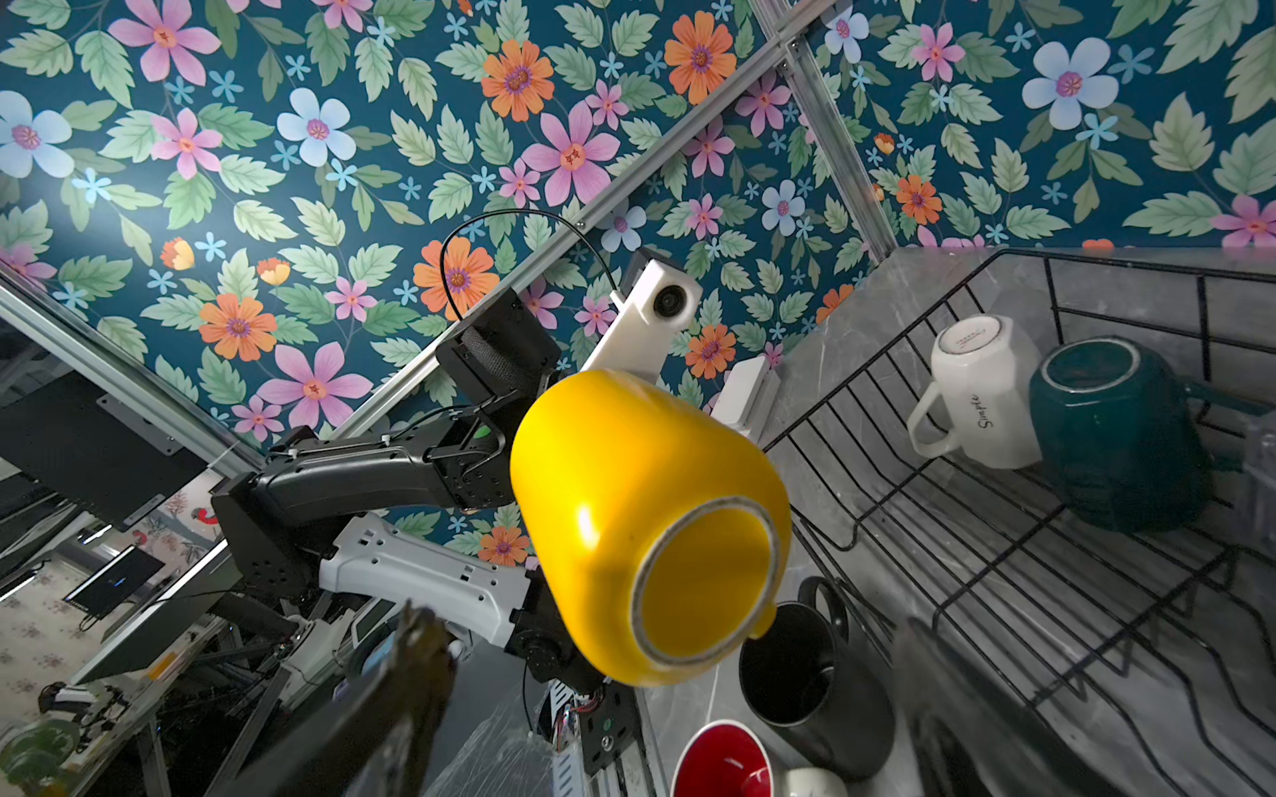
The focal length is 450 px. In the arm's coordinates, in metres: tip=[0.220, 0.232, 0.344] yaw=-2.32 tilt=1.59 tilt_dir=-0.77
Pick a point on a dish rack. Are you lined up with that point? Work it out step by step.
Dish rack: at (1118, 629)
Spot straight below the gripper: below the image
Error right in the image: about 0.146 m
Error up in the image: about 0.135 m
Image right, in the arm's axes = (cos(yaw), sin(yaw)) = (cos(-2.32), sin(-2.32)) = (-0.681, -0.732)
Image up, in the arm's axes = (-sin(yaw), cos(yaw)) = (0.732, -0.681)
Move = error right * image right + error up * image up = 0.146 * (-0.681, -0.732) + 0.135 * (0.732, -0.681) = (-0.001, -0.199) m
Target = tip + move = (0.220, 0.232) + (-0.001, -0.199) = (0.219, 0.033) m
Distance to move = sqrt((-0.001)^2 + (-0.199)^2) = 0.199 m
Lined up (within 0.02 m)? 0.199 >= 0.02, so no
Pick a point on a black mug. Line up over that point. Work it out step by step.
Black mug: at (808, 687)
Spot straight below the gripper: below the image
Error right in the image: about -0.070 m
Error up in the image: about 0.179 m
Image right, in the arm's axes = (cos(yaw), sin(yaw)) = (cos(-2.32), sin(-2.32)) = (-0.681, -0.732)
Image up, in the arm's axes = (-sin(yaw), cos(yaw)) = (0.732, -0.681)
Move = error right * image right + error up * image up = -0.070 * (-0.681, -0.732) + 0.179 * (0.732, -0.681) = (0.179, -0.071) m
Target = tip + move = (0.220, 0.232) + (0.179, -0.071) = (0.399, 0.161) m
Distance to move = sqrt(0.179^2 + (-0.071)^2) = 0.193 m
Already lined up (within 0.02 m)? 0.193 >= 0.02, so no
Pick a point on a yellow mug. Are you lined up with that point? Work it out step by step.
Yellow mug: at (653, 499)
Spot straight below the gripper: below the image
Error right in the image: about 0.003 m
Error up in the image: about 0.033 m
Image right, in the arm's axes = (cos(yaw), sin(yaw)) = (cos(-2.32), sin(-2.32)) = (-0.681, -0.732)
Image up, in the arm's axes = (-sin(yaw), cos(yaw)) = (0.732, -0.681)
Move = error right * image right + error up * image up = 0.003 * (-0.681, -0.732) + 0.033 * (0.732, -0.681) = (0.022, -0.025) m
Target = tip + move = (0.220, 0.232) + (0.022, -0.025) = (0.242, 0.207) m
Distance to move = sqrt(0.022^2 + (-0.025)^2) = 0.033 m
Lined up (within 0.02 m)? 0.033 >= 0.02, so no
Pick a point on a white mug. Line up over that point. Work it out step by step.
White mug: at (985, 358)
Spot straight below the gripper: below the image
Error right in the image: about 0.181 m
Error up in the image: about 0.256 m
Image right, in the arm's axes = (cos(yaw), sin(yaw)) = (cos(-2.32), sin(-2.32)) = (-0.681, -0.732)
Image up, in the arm's axes = (-sin(yaw), cos(yaw)) = (0.732, -0.681)
Move = error right * image right + error up * image up = 0.181 * (-0.681, -0.732) + 0.256 * (0.732, -0.681) = (0.064, -0.307) m
Target = tip + move = (0.220, 0.232) + (0.064, -0.307) = (0.284, -0.075) m
Distance to move = sqrt(0.064^2 + (-0.307)^2) = 0.314 m
Already lined up (within 0.02 m)? 0.314 >= 0.02, so no
